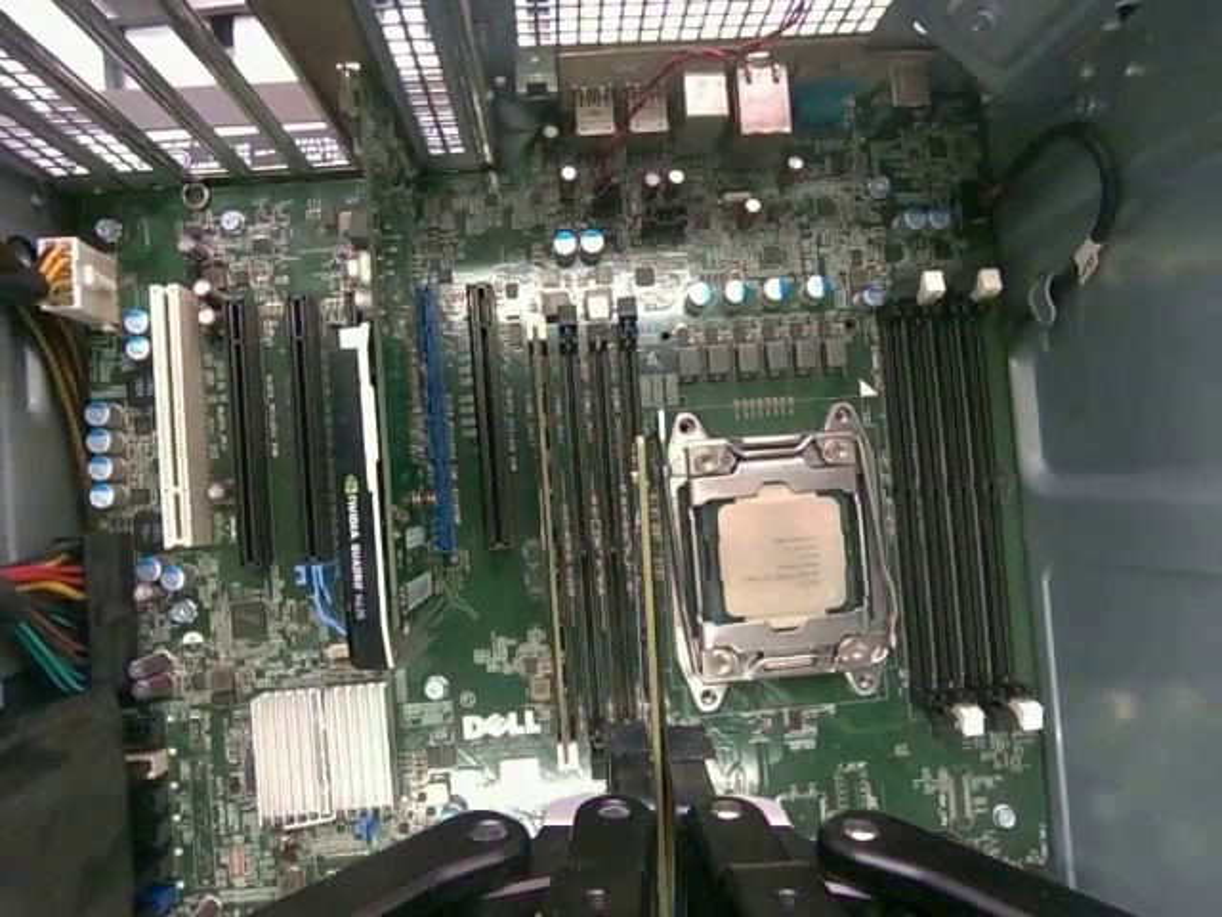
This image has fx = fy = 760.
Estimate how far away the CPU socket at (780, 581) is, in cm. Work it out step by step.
True size ≈ 8.3 cm
Opposite edges: (767, 436), (790, 675)
Apparent size = √((790 − 767)² + (675 − 436)²) = 240 px
Depth = focal length × true size ÷ apparent size = 760 × 8.3 ÷ 240 = 26.3 cm
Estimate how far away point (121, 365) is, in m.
0.256
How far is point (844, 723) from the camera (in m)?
0.266
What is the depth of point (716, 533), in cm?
26.0
